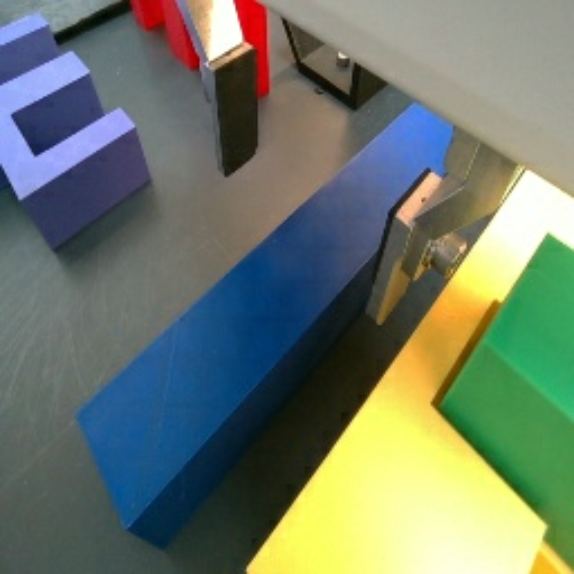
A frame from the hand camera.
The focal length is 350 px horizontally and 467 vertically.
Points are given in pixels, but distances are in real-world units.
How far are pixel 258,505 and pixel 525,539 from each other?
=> 4 inches
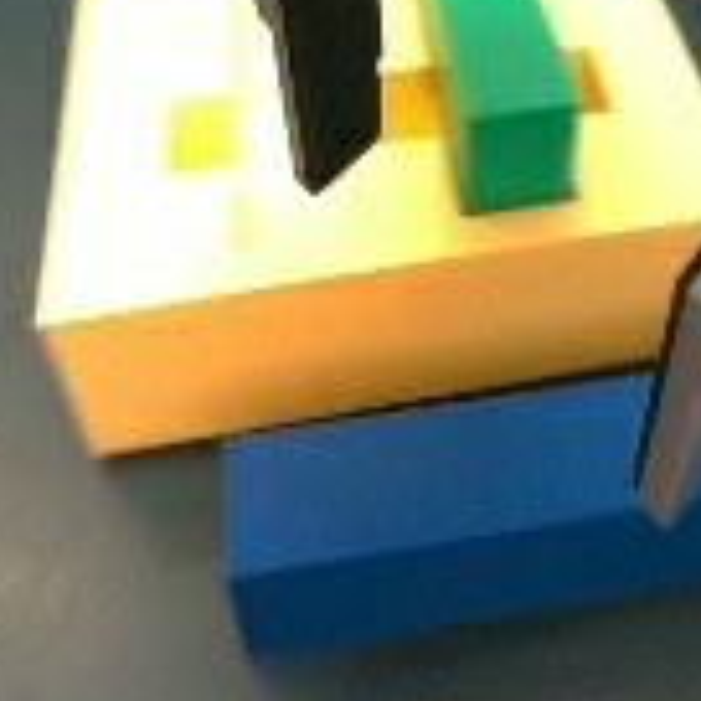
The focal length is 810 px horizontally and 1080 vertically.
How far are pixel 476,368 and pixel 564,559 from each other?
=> 3 inches
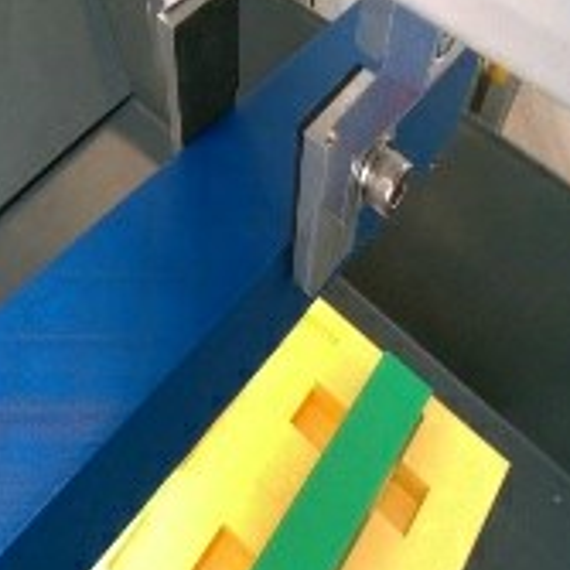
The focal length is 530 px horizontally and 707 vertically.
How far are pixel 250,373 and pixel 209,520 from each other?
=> 9 inches
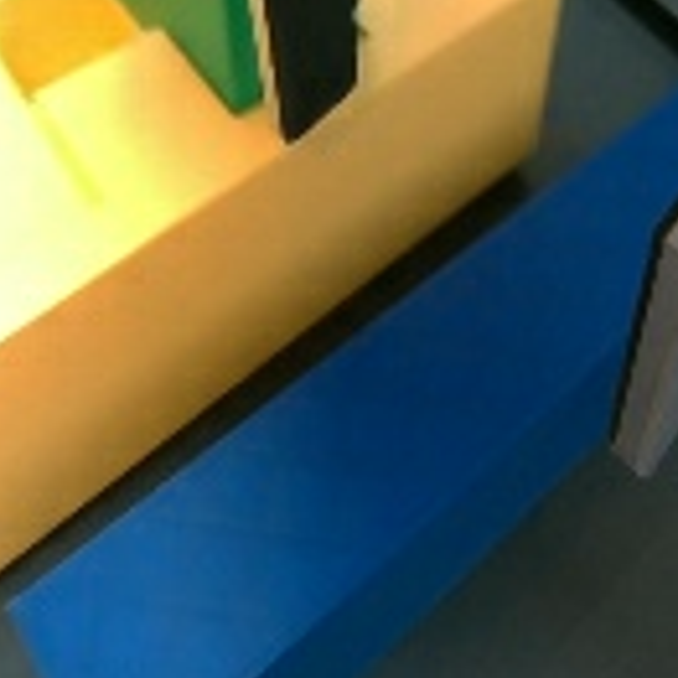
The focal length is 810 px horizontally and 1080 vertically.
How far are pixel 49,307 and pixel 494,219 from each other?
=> 5 inches
